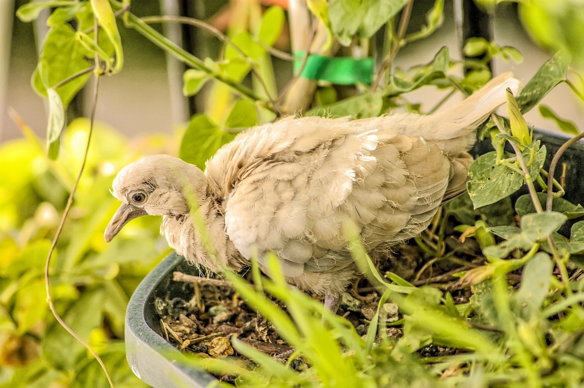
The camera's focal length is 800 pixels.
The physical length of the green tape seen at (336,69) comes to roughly 0.052 m.
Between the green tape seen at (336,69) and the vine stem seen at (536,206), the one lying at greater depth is the green tape.
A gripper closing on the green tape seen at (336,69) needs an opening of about 0.017 m.
